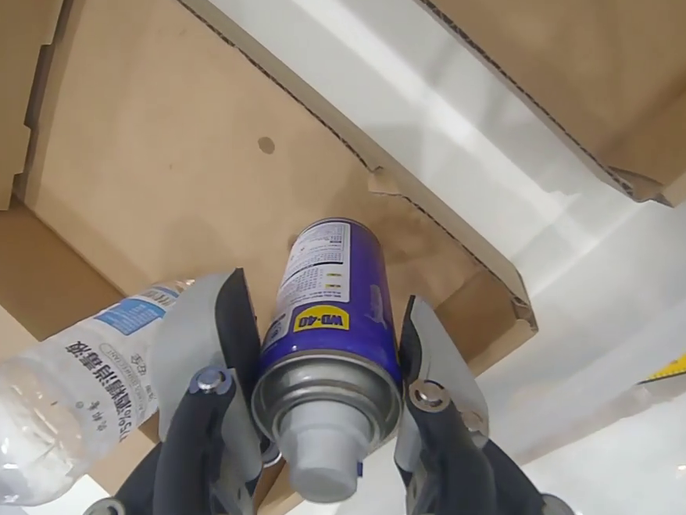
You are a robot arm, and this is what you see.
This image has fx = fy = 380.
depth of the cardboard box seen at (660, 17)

12.9 centimeters

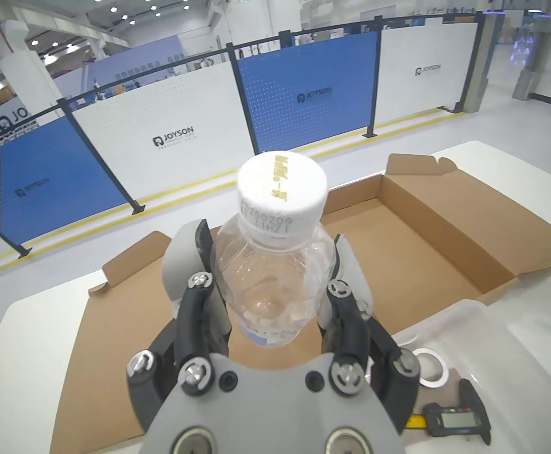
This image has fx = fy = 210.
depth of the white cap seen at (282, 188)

7.7 centimeters

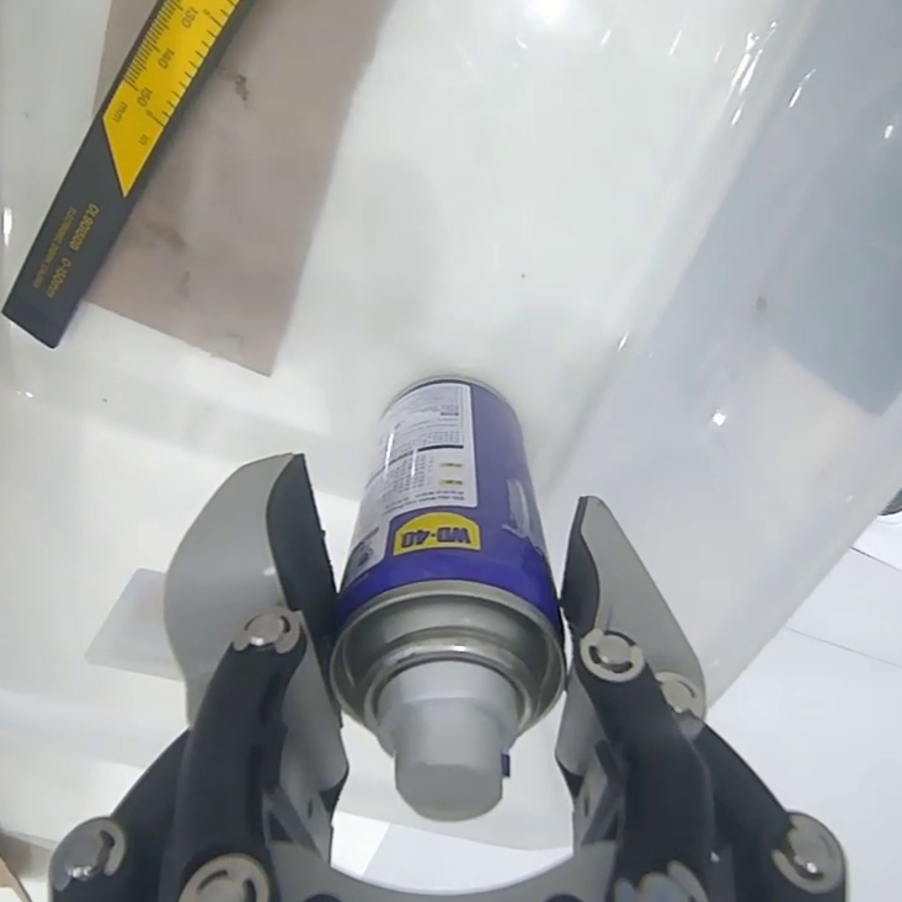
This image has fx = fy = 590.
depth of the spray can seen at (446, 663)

10.0 centimeters

